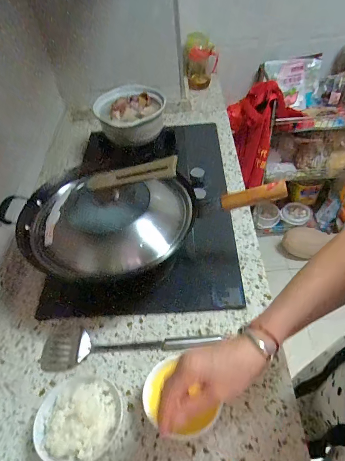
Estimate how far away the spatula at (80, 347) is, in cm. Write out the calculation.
Edges: (40, 368), (222, 335)
Physical size ≈ 36.0 cm
Apparent size = √((222 − 40)² + (368 − 335)²) = 185 px
Focal length ≈ 310 px
Distance from the camera = focal length × physical size / apparent size = 310 × 36.0 / 185 = 60.3 cm
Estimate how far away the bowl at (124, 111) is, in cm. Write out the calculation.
Edges: (92, 109), (164, 109)
Physical size ≈ 21.2 cm
Apparent size = 164 − 92 = 72 px
Distance from the camera = focal length × physical size / apparent size = 310 × 21.2 / 72 = 91.3 cm
